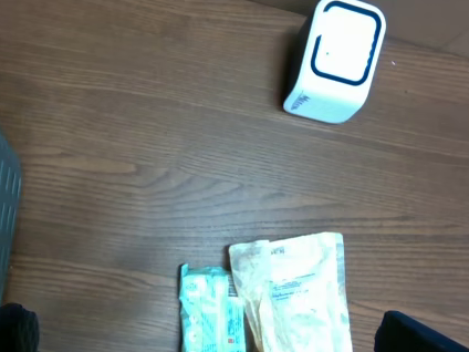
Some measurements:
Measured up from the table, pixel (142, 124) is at 0.0 cm.
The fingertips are 33.0 cm off the table.
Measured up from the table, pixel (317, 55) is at 7.0 cm.
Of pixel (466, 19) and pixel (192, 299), pixel (466, 19) is higher.
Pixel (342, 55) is 7.3 cm above the table.
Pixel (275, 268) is 1.7 cm above the table.
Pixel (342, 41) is 7.6 cm above the table.
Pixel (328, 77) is 6.6 cm above the table.
